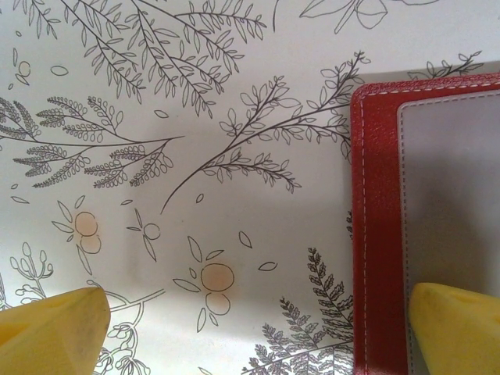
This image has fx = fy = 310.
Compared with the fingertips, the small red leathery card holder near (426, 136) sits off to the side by 4.8 centimeters right.
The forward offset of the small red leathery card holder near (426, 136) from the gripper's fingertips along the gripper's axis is 1.6 centimeters.
